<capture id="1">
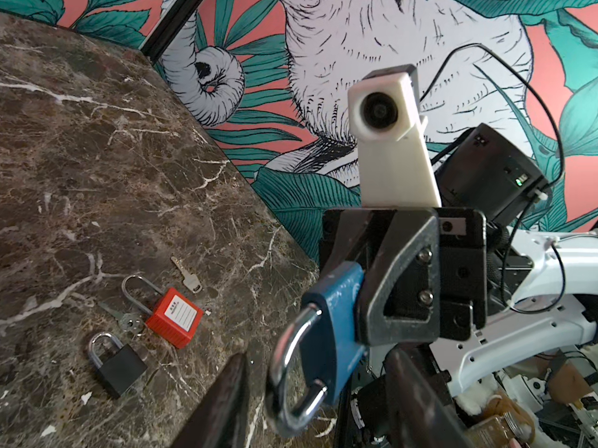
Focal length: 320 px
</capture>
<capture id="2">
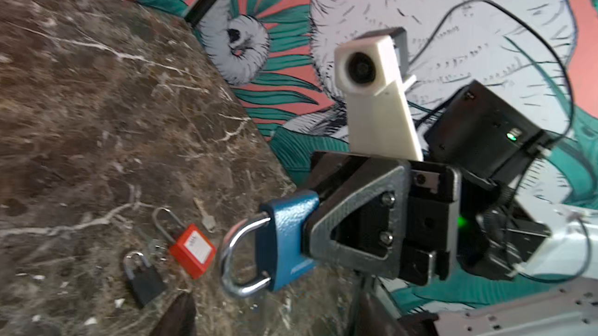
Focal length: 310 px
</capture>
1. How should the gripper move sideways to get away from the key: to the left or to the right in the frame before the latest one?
right
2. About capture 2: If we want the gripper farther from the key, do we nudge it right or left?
right
